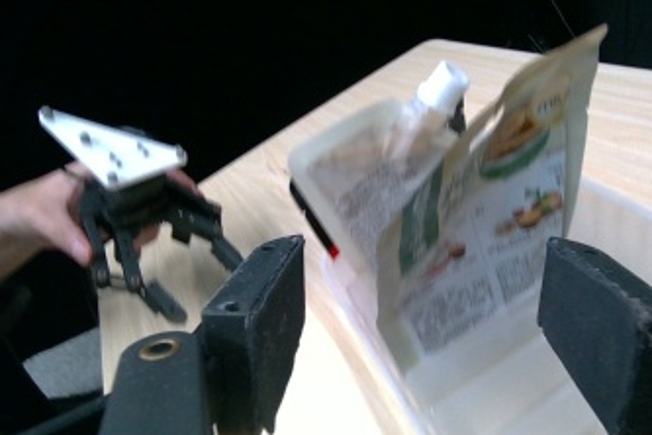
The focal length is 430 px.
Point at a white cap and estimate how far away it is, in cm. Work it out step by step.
Position in the image: (441, 91)
Edges: (432, 106), (456, 65)
Size in pixels = √((456 - 432)² + (106 - 65)²) = 48 px
Physical size ≈ 2.2 cm
Depth = focal length · physical size / size in pixels = 430 · 2.2 / 48 = 19.7 cm
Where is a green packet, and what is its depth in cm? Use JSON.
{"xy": [461, 251], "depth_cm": 20.3}
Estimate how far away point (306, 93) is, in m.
1.220
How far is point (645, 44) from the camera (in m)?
1.247
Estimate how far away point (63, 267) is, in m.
1.165
